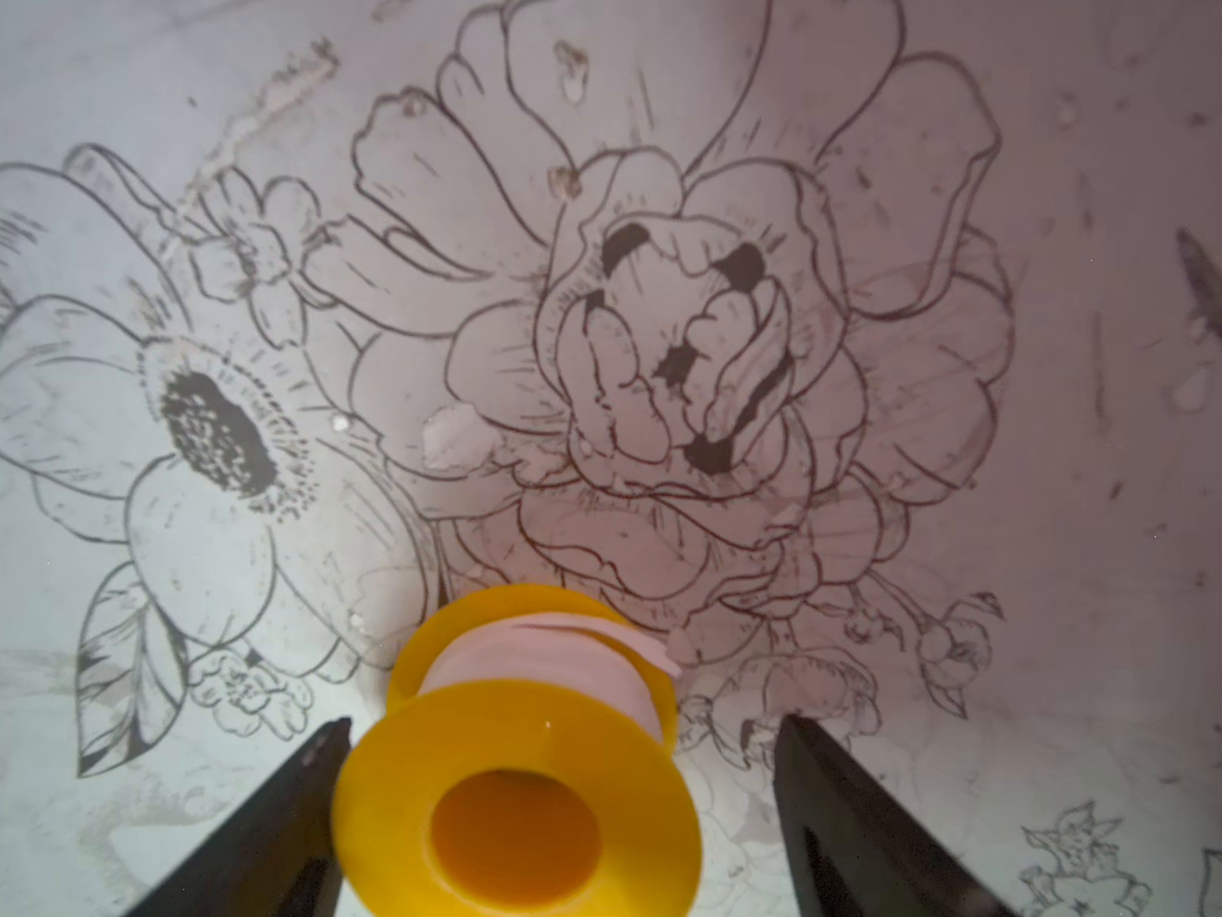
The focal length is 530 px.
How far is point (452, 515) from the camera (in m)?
0.096
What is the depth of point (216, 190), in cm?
8.4
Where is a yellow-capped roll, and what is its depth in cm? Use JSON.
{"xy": [560, 857], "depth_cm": 8.9}
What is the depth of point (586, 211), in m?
0.083
